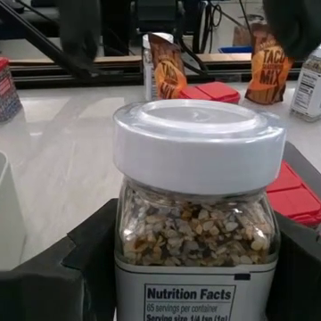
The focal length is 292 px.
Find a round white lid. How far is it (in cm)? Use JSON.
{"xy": [199, 141], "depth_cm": 6.4}
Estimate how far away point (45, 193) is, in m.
0.329
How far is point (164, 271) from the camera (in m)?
0.072
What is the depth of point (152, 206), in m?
0.075
